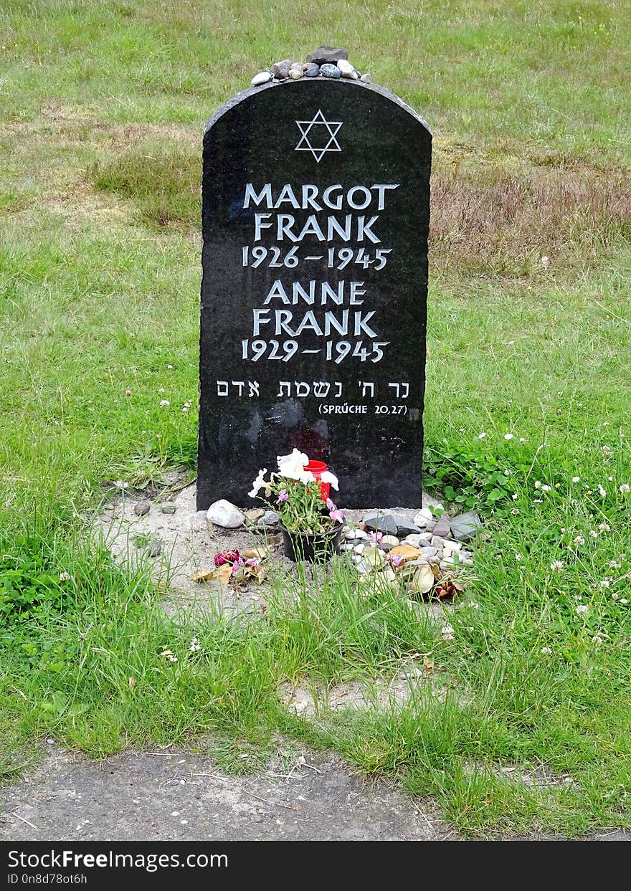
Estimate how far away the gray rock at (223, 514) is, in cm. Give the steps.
Opposite edges: (206, 516), (245, 516)
True size ~ 17.3 cm
Size in pixels = 245 - 206 = 39 px
Focal length ~ 1070 px
Distance from the camera = focal length * true size / size in pixels = 1070 * 17.3 / 39 = 474.6 cm
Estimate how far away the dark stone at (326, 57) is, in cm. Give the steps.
Opposite edges: (306, 57), (348, 53)
True size ~ 17.7 cm
Size in pixels = sqrt((348 - 306)**2 + (57 - 53)**2) = 42 px
Distance from the camera = focal length * true size / size in pixels = 1070 * 17.7 / 42 = 450.9 cm
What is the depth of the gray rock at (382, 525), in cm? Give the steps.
Opposite edges: (363, 523), (397, 528)
True size ~ 15.4 cm
Size in pixels = sqrt((397 - 363)**2 + (528 - 523)**2) = 34 px
Distance from the camera = focal length * true size / size in pixels = 1070 * 15.4 / 34 = 484.6 cm
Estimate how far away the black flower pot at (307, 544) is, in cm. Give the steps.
Opposite edges: (282, 542), (340, 541)
True size ~ 23.8 cm
Size in pixels = sqrt((340 - 282)**2 + (542 - 541)**2) = 58 px
Distance from the camera = focal length * true size / size in pixels = 1070 * 23.8 / 58 = 439.1 cm
